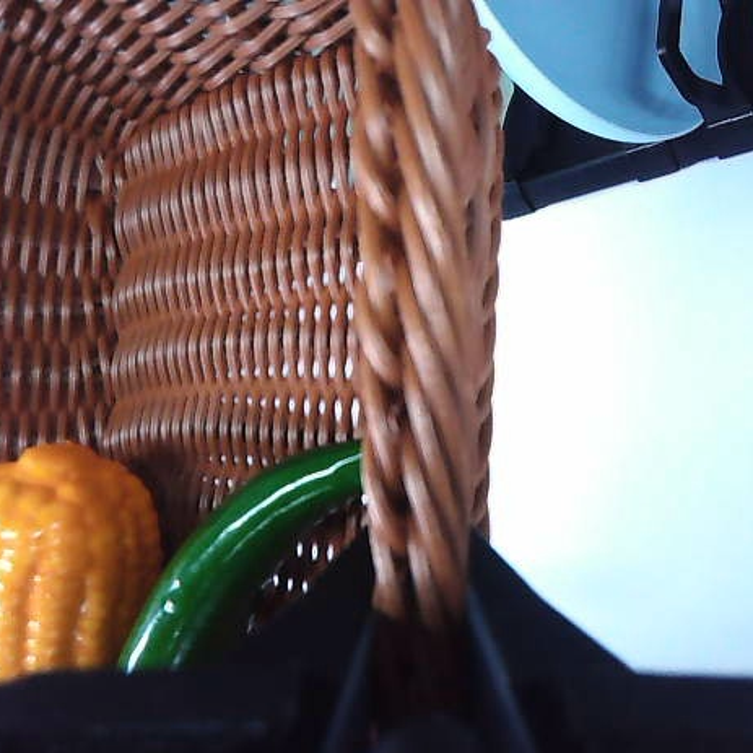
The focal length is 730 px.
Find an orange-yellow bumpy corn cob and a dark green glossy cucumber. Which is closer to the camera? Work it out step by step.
Orange-yellow bumpy corn cob: pixel (47, 561), depth: about 17.5 cm
Dark green glossy cucumber: pixel (235, 553), depth: about 14.9 cm
Depths: 14.9 < 17.5
Answer: dark green glossy cucumber
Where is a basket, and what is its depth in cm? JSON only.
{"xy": [422, 277], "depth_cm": 9.6}
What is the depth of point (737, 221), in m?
0.394
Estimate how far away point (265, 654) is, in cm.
8.2
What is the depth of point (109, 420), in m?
0.234
